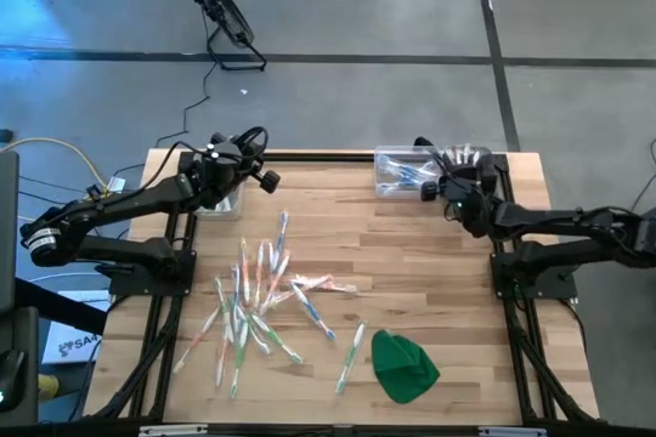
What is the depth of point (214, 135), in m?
0.871
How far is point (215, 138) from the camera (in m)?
0.871
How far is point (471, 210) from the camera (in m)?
0.834
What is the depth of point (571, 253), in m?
0.811
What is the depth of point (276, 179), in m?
0.873
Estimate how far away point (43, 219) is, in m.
0.698
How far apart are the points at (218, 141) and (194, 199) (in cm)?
17.4
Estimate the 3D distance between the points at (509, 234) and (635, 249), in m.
0.217
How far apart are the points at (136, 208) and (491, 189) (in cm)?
79.7
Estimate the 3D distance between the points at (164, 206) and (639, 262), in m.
0.888
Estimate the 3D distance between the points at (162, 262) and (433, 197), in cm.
66.5
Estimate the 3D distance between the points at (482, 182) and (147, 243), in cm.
80.8
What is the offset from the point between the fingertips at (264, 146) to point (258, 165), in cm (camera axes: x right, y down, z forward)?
0.0, 5.8, -7.4
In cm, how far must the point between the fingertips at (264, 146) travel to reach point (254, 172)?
9.9
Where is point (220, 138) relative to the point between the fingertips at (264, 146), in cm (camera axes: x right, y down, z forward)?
-8.3, -0.1, -8.4
